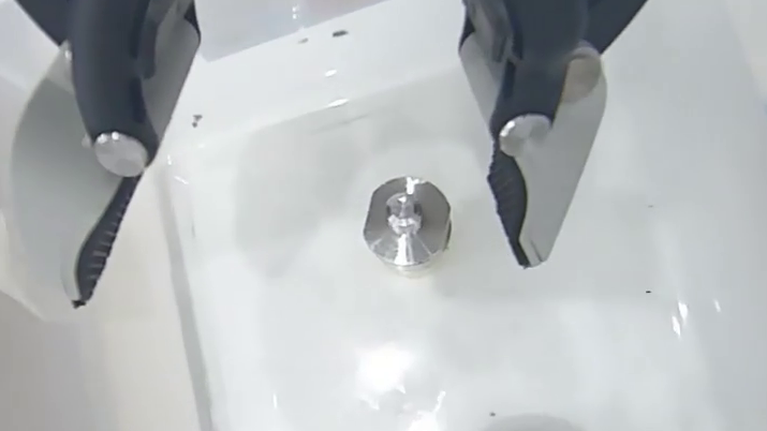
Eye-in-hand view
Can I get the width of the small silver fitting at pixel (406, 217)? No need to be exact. It's about 1 in across.
